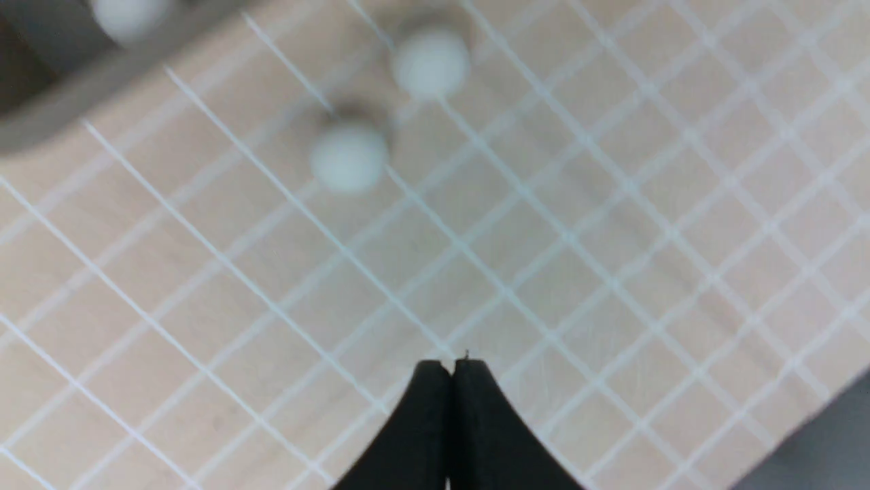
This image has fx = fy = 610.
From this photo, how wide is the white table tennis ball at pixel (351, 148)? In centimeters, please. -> The true width of the white table tennis ball at pixel (351, 148) is 4.2 cm.
